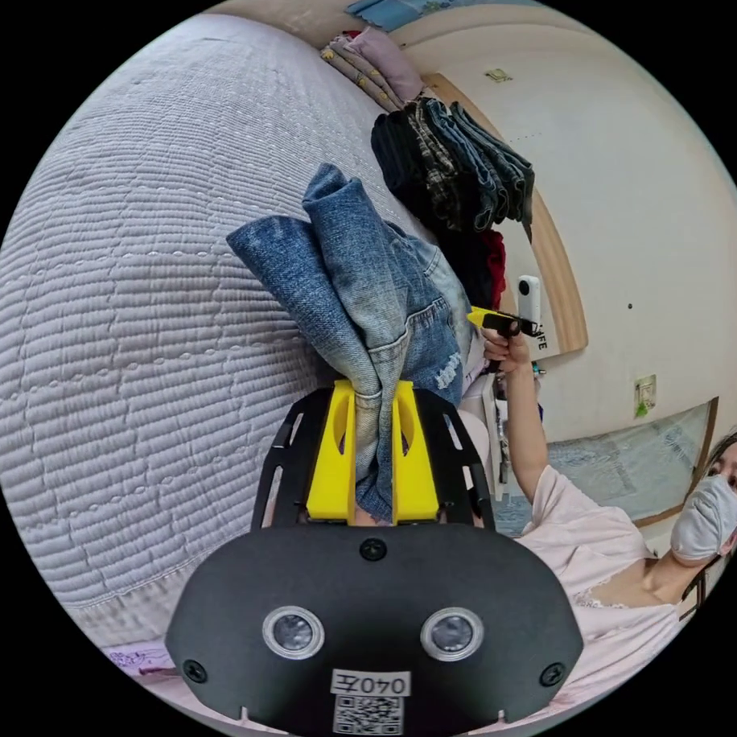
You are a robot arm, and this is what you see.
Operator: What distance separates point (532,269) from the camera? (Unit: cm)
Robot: 82.1
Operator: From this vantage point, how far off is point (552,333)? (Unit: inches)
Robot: 32.8
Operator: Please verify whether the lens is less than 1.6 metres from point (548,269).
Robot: yes
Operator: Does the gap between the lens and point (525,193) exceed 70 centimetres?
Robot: no
